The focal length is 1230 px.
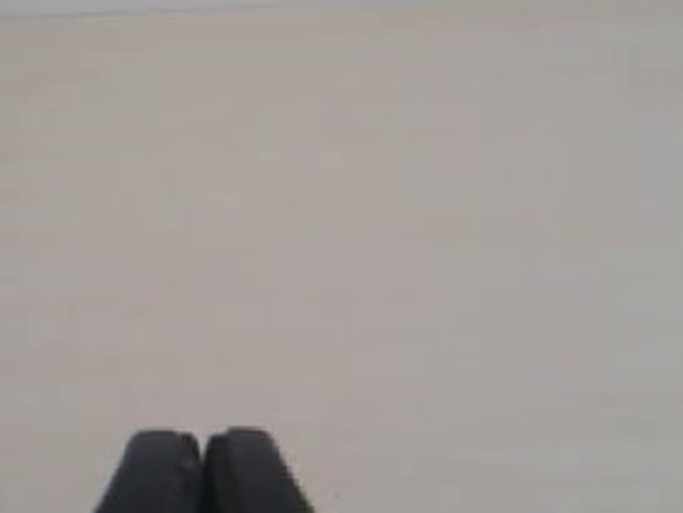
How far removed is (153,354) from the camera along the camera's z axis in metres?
0.430

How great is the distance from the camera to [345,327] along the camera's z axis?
0.444 meters

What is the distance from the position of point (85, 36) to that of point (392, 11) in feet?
0.561

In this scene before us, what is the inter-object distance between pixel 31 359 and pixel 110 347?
0.093 ft

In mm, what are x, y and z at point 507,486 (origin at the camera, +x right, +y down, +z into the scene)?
(48, 68, 381)

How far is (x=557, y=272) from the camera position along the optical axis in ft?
1.557

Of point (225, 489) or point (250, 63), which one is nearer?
point (225, 489)

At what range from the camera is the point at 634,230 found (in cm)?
49.9

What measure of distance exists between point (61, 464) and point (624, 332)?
19.9 centimetres

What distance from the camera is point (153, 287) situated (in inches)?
18.25

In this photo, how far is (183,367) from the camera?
42.5cm

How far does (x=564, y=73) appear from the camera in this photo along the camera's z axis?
617 millimetres

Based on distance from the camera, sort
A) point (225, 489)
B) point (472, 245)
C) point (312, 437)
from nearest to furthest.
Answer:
point (225, 489)
point (312, 437)
point (472, 245)

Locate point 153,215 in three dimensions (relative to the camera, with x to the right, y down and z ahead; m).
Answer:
(-0.078, -0.017, 0.507)

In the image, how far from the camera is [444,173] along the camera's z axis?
0.536 meters

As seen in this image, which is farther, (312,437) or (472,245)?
(472,245)

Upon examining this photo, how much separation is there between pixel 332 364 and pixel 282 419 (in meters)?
0.032

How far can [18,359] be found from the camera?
1.404ft

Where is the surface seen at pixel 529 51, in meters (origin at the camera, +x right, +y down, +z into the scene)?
(0.095, -0.105, 0.639)

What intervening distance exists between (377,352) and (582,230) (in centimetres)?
11.4

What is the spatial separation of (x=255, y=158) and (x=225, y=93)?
68 millimetres

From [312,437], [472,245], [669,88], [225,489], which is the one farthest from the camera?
[669,88]

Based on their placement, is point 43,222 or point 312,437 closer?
point 312,437
